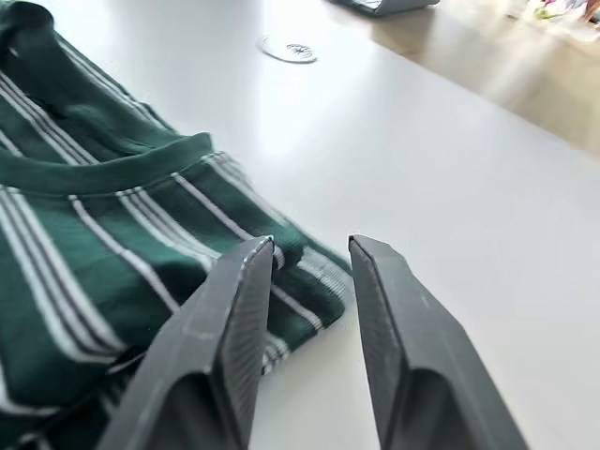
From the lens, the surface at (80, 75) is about 20 cm away.
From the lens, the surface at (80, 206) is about 13 cm away.
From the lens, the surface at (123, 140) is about 18 cm away.
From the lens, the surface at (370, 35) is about 40 cm away.
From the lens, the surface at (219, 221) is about 14 cm away.
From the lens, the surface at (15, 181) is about 13 cm away.
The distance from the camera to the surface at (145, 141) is 18 cm.
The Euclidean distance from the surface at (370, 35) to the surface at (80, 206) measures 42 cm.
